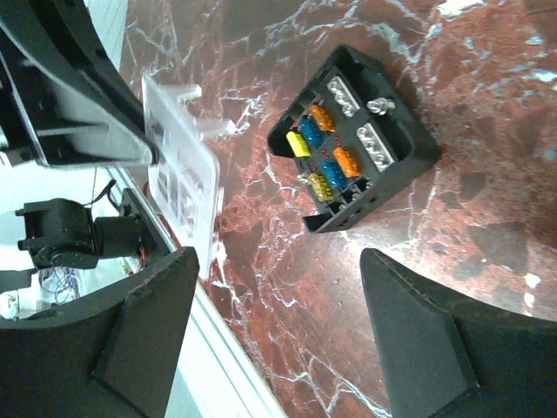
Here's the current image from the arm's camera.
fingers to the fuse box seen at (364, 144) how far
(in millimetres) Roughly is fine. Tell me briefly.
Distance from the fingertips to the fuse box: 91 millimeters.
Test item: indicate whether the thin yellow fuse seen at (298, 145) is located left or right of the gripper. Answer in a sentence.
Relative to the gripper, the thin yellow fuse seen at (298, 145) is on the right.
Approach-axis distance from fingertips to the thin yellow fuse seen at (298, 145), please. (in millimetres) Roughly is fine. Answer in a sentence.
Along where the gripper points, the separation between its tips and the thin yellow fuse seen at (298, 145) is 95 millimeters.
